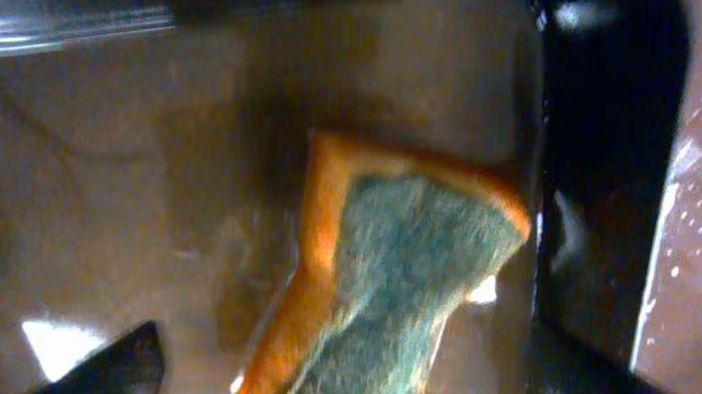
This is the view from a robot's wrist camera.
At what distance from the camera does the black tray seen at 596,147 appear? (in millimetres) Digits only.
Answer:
105
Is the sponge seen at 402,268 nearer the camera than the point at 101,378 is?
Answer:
Nope.
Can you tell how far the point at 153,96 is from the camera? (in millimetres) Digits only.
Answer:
108
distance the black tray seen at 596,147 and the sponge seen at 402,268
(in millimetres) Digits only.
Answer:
56
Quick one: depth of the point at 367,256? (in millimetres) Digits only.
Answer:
93
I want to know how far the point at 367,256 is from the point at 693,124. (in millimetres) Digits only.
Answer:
111
